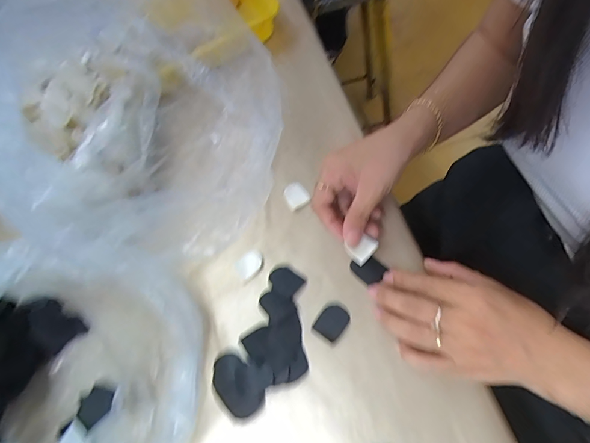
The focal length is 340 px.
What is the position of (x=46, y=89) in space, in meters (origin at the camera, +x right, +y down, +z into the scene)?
(-0.275, -0.147, 0.399)

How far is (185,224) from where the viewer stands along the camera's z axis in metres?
0.347

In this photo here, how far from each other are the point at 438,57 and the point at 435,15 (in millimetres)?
229

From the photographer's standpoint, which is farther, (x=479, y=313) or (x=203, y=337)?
(x=203, y=337)

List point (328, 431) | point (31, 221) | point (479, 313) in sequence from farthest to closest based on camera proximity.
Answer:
1. point (31, 221)
2. point (328, 431)
3. point (479, 313)

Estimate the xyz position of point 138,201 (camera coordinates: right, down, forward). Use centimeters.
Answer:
(-15.7, -2.0, 35.7)

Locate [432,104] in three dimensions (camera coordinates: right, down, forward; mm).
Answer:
(132, -112, 320)

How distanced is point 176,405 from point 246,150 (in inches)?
10.83

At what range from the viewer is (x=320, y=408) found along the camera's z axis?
28.1 cm

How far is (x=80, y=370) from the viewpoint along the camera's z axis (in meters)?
0.332

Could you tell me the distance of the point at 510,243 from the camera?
35.9cm

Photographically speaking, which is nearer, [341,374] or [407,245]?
[341,374]

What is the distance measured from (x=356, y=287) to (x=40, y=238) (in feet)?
0.965

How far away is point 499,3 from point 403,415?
0.419 metres

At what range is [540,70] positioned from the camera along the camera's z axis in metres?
0.198

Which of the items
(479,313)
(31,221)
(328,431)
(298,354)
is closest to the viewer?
(479,313)

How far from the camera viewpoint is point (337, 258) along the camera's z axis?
13.37 inches

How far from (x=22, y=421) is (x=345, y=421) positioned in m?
0.289

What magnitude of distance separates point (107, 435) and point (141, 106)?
335 millimetres

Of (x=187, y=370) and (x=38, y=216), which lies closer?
(x=187, y=370)

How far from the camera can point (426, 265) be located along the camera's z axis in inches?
12.17

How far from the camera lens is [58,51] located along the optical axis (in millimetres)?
419

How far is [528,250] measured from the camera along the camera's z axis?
1.123 feet
